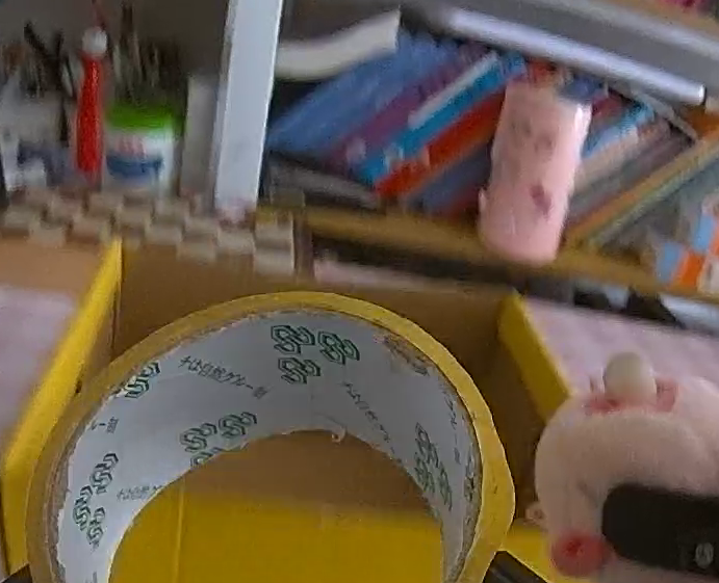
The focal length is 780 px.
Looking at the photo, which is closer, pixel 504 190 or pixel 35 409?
pixel 35 409

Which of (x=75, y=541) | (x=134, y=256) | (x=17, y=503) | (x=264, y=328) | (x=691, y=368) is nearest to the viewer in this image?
(x=75, y=541)

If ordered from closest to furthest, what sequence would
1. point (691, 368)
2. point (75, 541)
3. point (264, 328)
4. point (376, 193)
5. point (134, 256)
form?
point (75, 541), point (264, 328), point (134, 256), point (691, 368), point (376, 193)

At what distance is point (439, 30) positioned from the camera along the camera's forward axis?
2.507 ft

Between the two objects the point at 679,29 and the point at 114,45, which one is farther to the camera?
the point at 114,45

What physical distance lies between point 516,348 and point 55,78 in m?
0.67

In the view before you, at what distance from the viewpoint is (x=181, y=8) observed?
90.7 centimetres

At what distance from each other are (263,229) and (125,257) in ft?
0.87

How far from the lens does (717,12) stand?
738 millimetres

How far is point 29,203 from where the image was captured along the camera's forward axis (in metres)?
0.65

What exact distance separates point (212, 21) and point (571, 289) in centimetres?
53.6

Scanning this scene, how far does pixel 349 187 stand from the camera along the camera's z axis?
0.79m

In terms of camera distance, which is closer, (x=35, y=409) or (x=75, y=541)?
(x=75, y=541)

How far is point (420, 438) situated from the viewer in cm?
14.3

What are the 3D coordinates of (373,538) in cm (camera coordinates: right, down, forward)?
(0.5, 8.2, 25.1)

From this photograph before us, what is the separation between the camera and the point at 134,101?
0.83 meters

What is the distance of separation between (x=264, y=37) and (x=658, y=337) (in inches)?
19.27

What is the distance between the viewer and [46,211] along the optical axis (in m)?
0.64

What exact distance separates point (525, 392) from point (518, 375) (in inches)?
0.56

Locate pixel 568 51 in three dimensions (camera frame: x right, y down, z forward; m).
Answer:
(0.217, -0.249, 0.756)

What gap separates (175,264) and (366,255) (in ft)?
1.33

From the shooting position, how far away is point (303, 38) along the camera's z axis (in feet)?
2.38

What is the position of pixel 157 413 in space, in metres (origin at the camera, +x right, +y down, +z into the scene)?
(-0.038, 0.023, 0.141)
